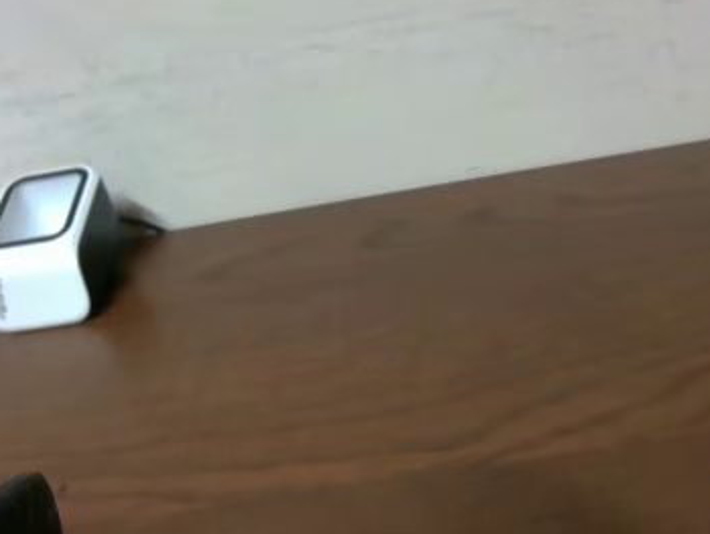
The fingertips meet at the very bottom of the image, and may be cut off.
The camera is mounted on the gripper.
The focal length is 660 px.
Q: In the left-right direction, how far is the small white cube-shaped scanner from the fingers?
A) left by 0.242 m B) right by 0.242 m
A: A) left by 0.242 m
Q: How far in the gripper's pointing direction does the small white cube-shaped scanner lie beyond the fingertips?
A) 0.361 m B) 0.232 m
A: A) 0.361 m
